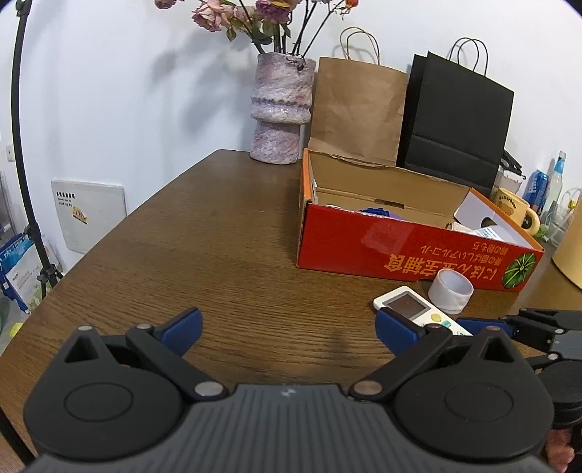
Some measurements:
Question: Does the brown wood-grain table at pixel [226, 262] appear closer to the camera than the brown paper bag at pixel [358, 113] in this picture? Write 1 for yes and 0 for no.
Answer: 1

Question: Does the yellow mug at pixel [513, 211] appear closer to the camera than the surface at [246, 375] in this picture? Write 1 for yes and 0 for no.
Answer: 0

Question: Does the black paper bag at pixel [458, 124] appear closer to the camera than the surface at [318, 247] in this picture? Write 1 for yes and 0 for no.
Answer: 0

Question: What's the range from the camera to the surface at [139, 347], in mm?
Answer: 75 millimetres.

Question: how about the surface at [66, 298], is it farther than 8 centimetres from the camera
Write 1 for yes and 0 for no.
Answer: 1

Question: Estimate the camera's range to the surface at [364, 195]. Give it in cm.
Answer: 45.3 centimetres.

